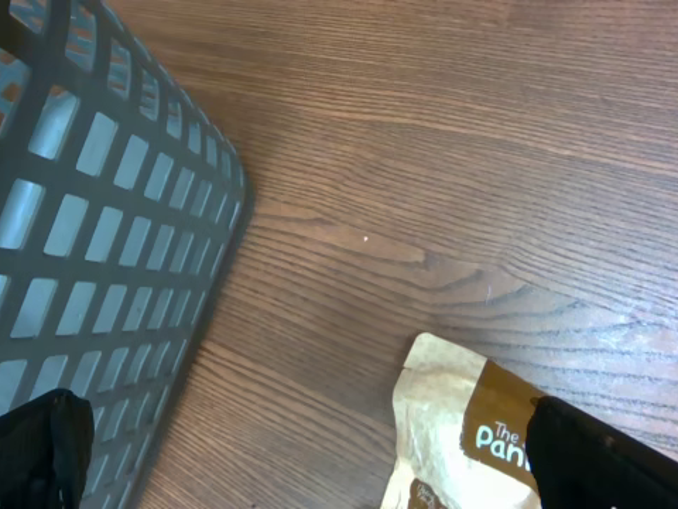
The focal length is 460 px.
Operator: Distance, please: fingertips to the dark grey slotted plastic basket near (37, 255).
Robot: ~137 mm.
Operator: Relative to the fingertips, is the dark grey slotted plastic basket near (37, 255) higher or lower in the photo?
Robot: Higher.
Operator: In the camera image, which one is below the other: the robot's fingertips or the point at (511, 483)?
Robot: The point at (511, 483).
